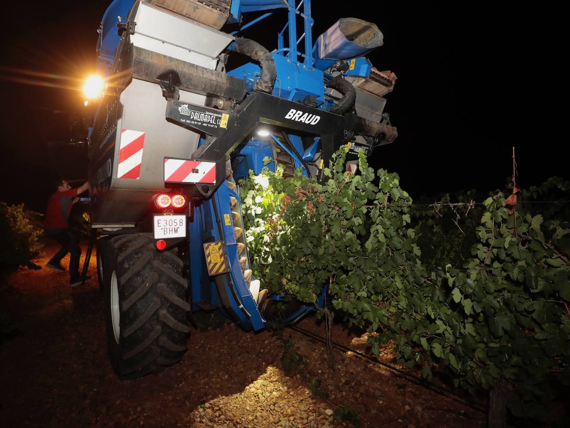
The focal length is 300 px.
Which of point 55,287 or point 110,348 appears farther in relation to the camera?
point 55,287

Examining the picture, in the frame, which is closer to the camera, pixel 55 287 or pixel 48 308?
pixel 48 308

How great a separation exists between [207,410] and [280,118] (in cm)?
292

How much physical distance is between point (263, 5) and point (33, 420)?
5.12 m

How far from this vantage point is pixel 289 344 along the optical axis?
3.70 metres

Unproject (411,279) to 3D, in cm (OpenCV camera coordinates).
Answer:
(92, 48, 222)

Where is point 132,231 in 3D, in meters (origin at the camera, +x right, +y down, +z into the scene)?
(-1.92, 0.21, 3.64)

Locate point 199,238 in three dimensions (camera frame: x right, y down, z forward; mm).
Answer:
(-1032, 301, 3532)

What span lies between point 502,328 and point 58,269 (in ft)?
28.7

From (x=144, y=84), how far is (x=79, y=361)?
11.0ft

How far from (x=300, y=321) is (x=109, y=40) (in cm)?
421

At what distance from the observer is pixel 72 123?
436cm

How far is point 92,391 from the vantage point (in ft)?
9.91

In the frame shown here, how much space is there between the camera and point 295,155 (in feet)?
15.0

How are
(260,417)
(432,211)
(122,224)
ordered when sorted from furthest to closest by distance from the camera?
1. (432,211)
2. (122,224)
3. (260,417)

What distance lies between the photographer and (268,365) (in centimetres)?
346

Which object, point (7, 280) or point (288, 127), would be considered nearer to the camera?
point (288, 127)

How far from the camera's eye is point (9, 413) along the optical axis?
2.73m

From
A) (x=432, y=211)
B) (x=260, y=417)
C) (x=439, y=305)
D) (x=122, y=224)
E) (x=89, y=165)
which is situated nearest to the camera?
(x=439, y=305)

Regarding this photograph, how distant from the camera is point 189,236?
3.59m

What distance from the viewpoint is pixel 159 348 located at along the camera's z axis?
271 centimetres

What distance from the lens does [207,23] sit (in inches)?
91.9

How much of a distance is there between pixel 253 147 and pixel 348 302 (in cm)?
271
